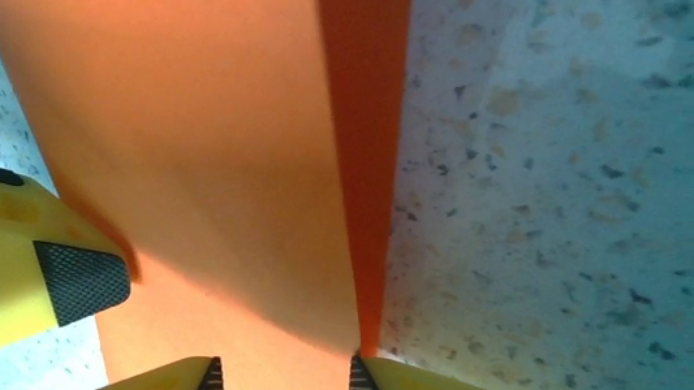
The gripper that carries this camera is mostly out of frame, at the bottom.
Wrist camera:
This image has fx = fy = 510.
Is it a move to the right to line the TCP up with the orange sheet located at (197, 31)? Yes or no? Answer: no
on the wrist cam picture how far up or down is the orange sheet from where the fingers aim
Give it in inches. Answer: up by 2.3 inches
